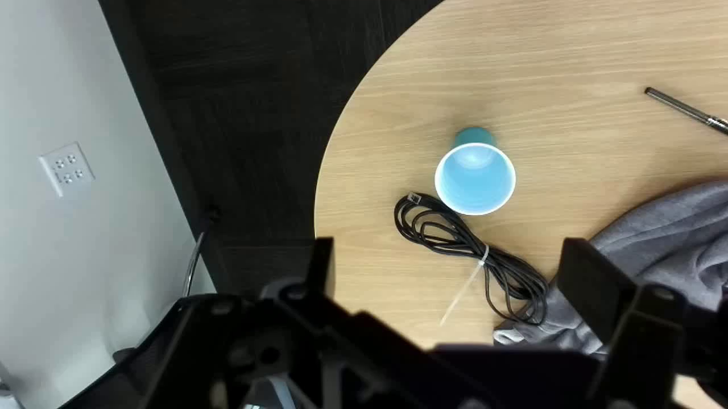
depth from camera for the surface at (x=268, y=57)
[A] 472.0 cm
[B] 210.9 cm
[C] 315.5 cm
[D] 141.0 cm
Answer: D
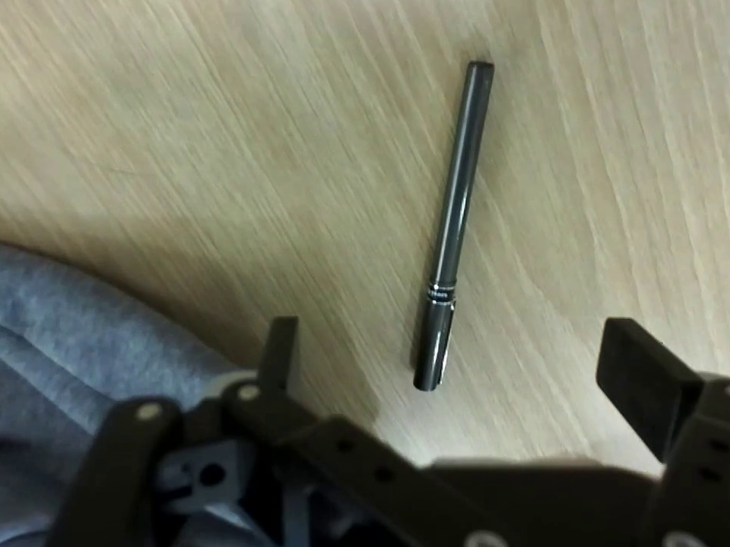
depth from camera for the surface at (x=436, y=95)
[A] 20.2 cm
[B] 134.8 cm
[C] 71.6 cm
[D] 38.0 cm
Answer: A
